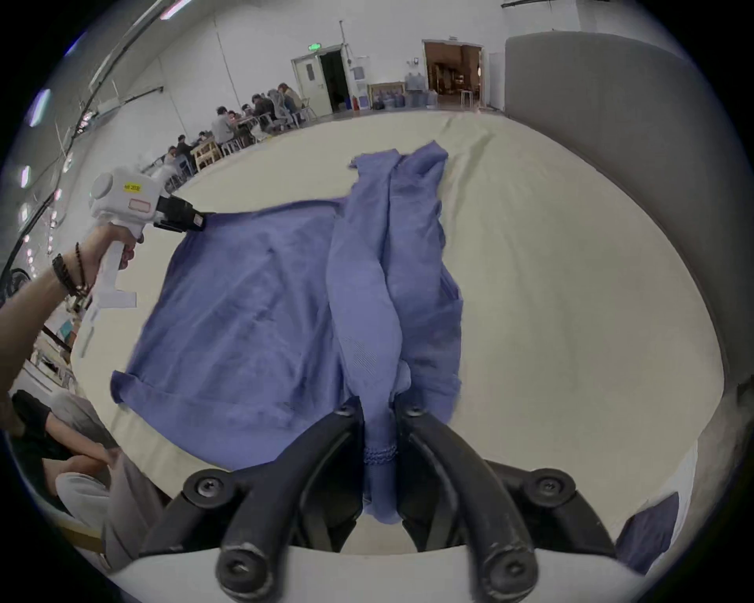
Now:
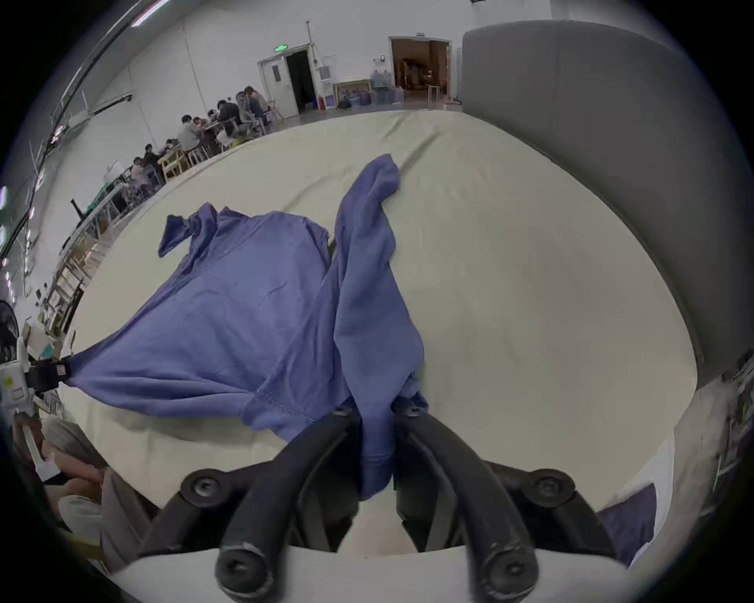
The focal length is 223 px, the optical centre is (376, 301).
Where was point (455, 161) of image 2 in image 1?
[516, 161]
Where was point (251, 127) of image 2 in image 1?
[285, 124]
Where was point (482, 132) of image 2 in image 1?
[530, 137]
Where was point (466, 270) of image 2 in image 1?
[553, 258]
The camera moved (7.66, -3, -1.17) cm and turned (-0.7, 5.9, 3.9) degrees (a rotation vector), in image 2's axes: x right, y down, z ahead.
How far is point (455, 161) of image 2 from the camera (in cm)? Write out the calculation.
Same point in image 1: (516, 161)
Lens distortion: too large to triangulate
Estimated depth ≈ 40.3 cm
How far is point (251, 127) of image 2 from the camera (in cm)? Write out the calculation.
Same point in image 1: (285, 124)
Lens distortion: too large to triangulate
Estimated depth ≈ 306.6 cm
